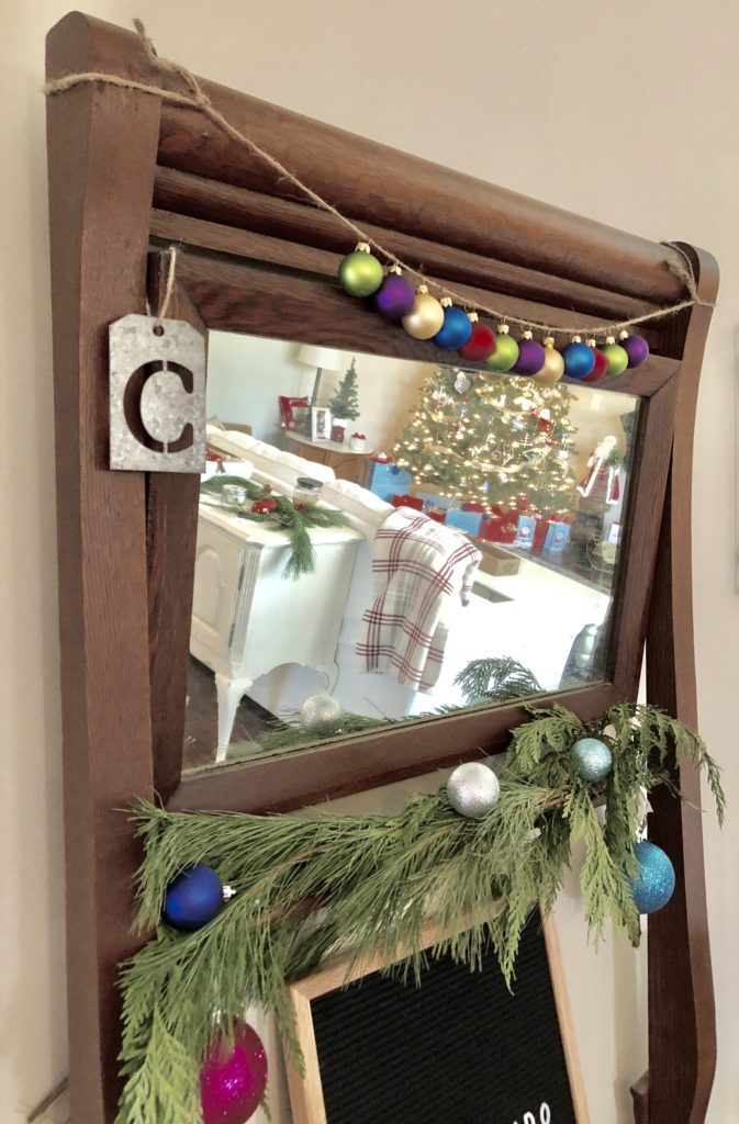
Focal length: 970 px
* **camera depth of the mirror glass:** 34.4 inches.
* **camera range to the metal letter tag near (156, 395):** 26.8 inches.
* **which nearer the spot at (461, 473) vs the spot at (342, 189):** The spot at (342, 189).
